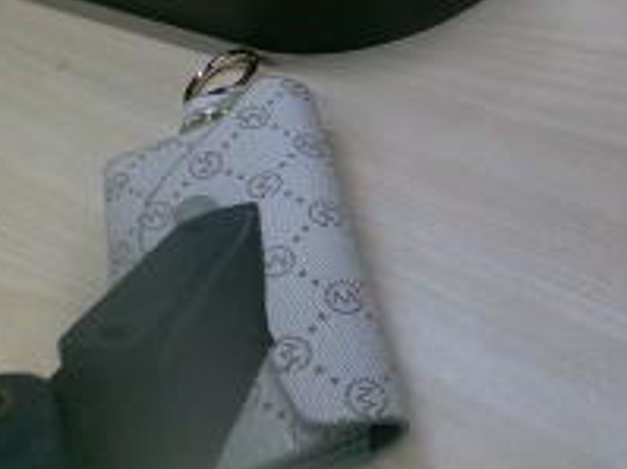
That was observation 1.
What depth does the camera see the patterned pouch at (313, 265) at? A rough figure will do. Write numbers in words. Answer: sixteen centimetres
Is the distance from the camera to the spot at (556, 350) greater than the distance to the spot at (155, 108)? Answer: no
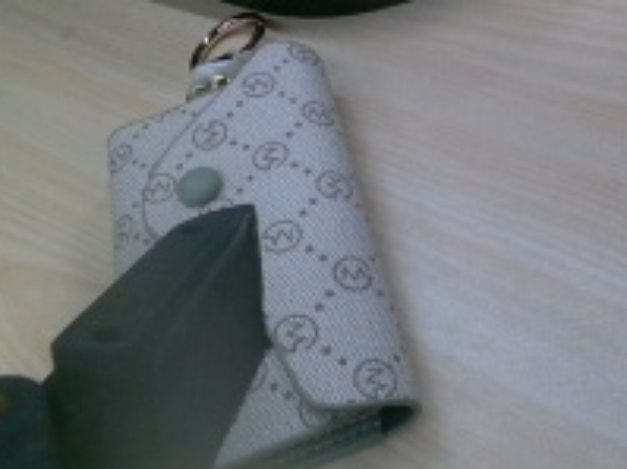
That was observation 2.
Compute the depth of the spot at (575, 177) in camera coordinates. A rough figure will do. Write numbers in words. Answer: sixteen centimetres
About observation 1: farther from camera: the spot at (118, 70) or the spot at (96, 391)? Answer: the spot at (118, 70)
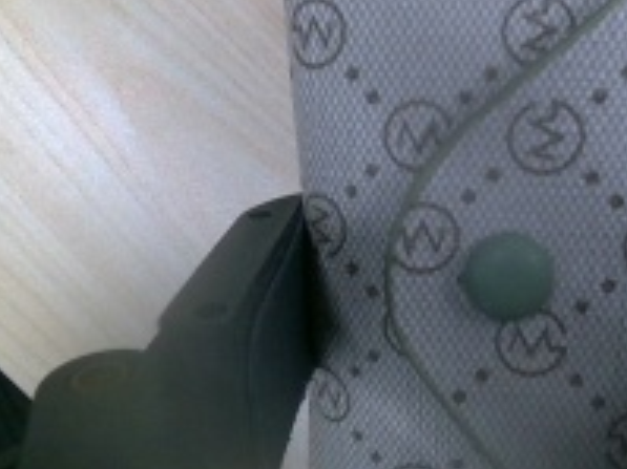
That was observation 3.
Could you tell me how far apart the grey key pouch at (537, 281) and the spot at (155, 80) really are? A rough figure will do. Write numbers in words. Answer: nine centimetres
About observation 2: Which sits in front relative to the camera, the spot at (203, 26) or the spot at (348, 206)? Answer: the spot at (348, 206)
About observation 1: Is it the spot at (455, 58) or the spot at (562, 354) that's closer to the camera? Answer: the spot at (562, 354)
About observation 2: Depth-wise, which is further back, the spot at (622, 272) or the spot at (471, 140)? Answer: the spot at (471, 140)
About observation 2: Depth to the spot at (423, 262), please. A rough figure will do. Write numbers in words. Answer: seventeen centimetres
